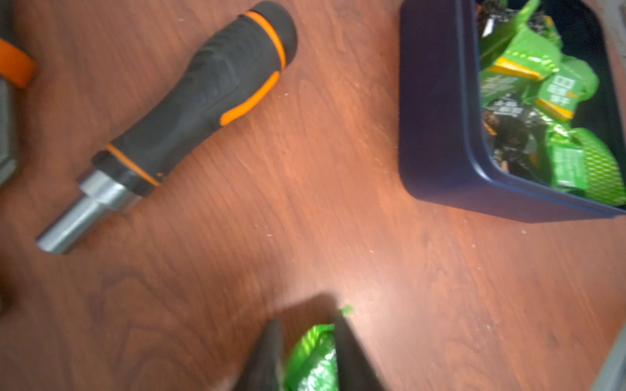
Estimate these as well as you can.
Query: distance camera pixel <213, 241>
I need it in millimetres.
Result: 120
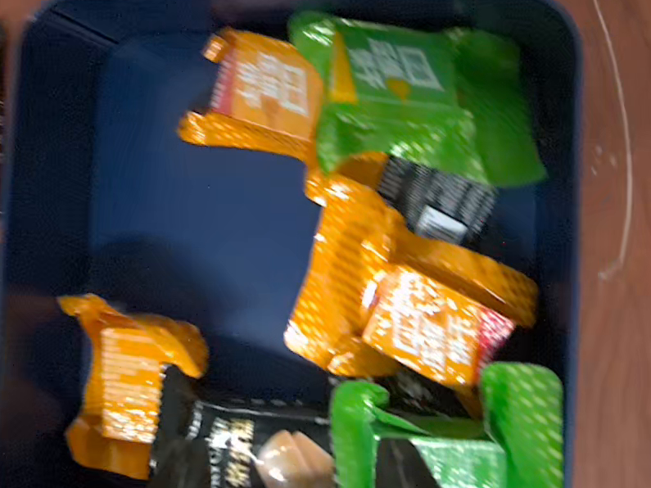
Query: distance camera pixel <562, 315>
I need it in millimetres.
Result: 178
